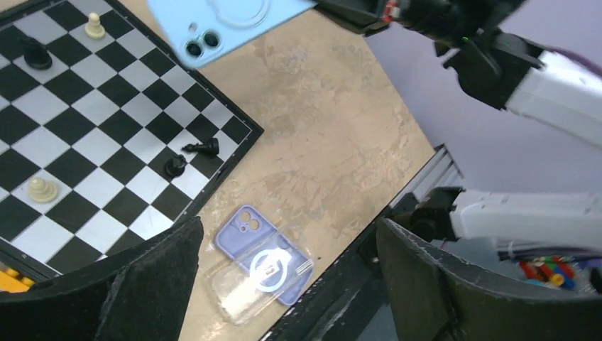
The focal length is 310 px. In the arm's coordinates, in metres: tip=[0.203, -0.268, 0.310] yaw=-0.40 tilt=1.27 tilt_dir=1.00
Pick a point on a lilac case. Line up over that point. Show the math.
Lilac case: at (239, 239)
Spot straight below the gripper: (182, 266)
Error right in the picture ≈ 0.073 m
Error up in the picture ≈ 0.042 m
Picture right, in the arm's axes = (cos(yaw), sin(yaw)) = (cos(-0.40), sin(-0.40)) = (0.921, -0.389)
Picture up, in the arm's axes = (-sin(yaw), cos(yaw)) = (0.389, 0.921)
Move = error right × picture right + error up × picture up = 0.073 × (0.921, -0.389) + 0.042 × (0.389, 0.921) = (0.084, 0.010) m
Goal = tip + move = (0.203, -0.268) + (0.084, 0.010) = (0.287, -0.258) m
Distance to move = √(0.084² + 0.010²) = 0.085 m
Lined up before the move (within 0.02 m)? 0.085 ≥ 0.02, so no
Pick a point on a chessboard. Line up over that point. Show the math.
Chessboard: at (103, 114)
Spot straight below the gripper: (182, 266)
Error right in the picture ≈ -0.120 m
Error up in the picture ≈ 0.172 m
Picture right, in the arm's axes = (cos(yaw), sin(yaw)) = (cos(-0.40), sin(-0.40)) = (0.921, -0.389)
Picture up, in the arm's axes = (-sin(yaw), cos(yaw)) = (0.389, 0.921)
Move = error right × picture right + error up × picture up = -0.120 × (0.921, -0.389) + 0.172 × (0.389, 0.921) = (-0.044, 0.205) m
Goal = tip + move = (0.203, -0.268) + (-0.044, 0.205) = (0.159, -0.063) m
Distance to move = √((-0.044)² + 0.205²) = 0.210 m
Lined up before the move (within 0.02 m)? 0.210 ≥ 0.02, so no
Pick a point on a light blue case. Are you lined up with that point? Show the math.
Light blue case: at (195, 20)
Spot straight below the gripper: (182, 266)
Error right in the picture ≈ -0.052 m (measured parallel to the ground, though from here the point appears right of the landing spot)
Error up in the picture ≈ 0.188 m
Picture right, in the arm's axes = (cos(yaw), sin(yaw)) = (cos(-0.40), sin(-0.40)) = (0.921, -0.389)
Picture up, in the arm's axes = (-sin(yaw), cos(yaw)) = (0.389, 0.921)
Move = error right × picture right + error up × picture up = -0.052 × (0.921, -0.389) + 0.188 × (0.389, 0.921) = (0.025, 0.193) m
Goal = tip + move = (0.203, -0.268) + (0.025, 0.193) = (0.228, -0.075) m
Distance to move = √(0.025² + 0.193²) = 0.195 m
Lined up (within 0.02 m)? 0.195 ≥ 0.02, so no
